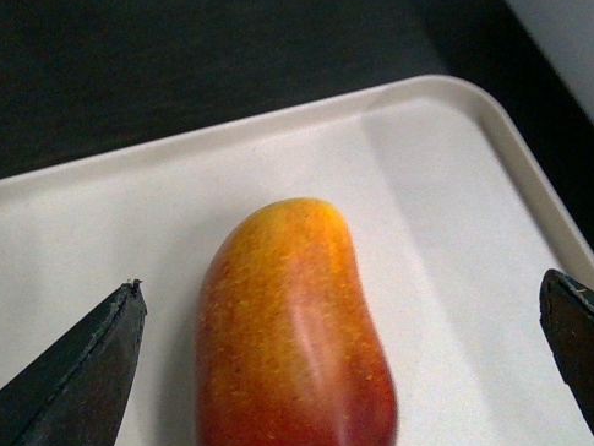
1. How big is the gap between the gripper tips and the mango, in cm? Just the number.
5.0
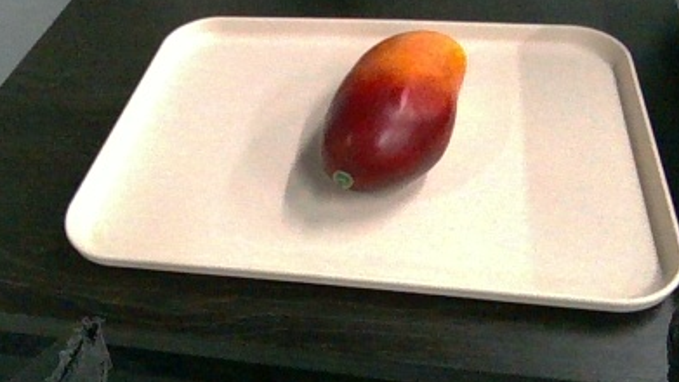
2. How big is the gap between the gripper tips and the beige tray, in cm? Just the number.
27.9
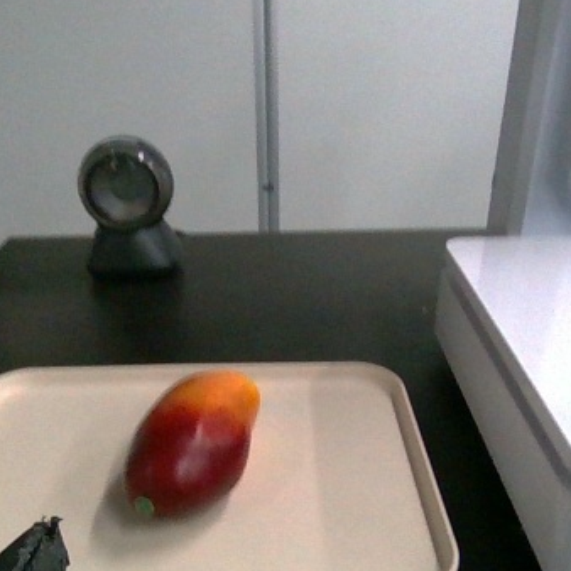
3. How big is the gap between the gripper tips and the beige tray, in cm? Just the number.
28.6
